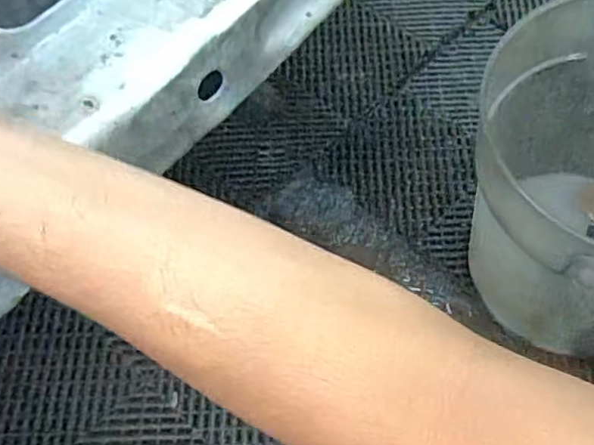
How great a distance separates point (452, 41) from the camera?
989 millimetres

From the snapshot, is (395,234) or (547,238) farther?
(395,234)

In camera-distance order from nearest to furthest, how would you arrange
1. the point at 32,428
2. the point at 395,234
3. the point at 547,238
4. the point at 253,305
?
the point at 253,305
the point at 547,238
the point at 32,428
the point at 395,234

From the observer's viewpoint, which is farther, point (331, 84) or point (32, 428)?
point (331, 84)

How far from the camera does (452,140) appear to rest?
890 mm

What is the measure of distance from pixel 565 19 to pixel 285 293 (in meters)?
0.519

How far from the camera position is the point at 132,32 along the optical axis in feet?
1.245

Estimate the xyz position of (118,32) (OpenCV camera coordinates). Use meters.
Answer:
(-0.097, -0.106, 0.382)

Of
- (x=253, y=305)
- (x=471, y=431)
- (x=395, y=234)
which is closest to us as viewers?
(x=471, y=431)

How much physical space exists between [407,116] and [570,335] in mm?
445

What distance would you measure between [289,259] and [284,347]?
1.59 inches

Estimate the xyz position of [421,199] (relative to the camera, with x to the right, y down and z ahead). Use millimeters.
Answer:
(184, -31, 844)

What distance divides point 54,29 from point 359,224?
1.709 ft

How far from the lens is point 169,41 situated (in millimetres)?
378

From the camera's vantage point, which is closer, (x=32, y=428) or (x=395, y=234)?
(x=32, y=428)

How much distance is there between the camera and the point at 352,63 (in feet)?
3.229

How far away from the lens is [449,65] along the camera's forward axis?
96.6 cm

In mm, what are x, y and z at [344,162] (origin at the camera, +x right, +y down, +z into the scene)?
(78, -86, 899)

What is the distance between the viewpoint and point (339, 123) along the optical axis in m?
0.936

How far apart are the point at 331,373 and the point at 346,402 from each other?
1.3cm

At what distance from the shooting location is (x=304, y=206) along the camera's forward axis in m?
0.868

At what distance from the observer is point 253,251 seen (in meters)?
0.249

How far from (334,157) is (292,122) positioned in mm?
86
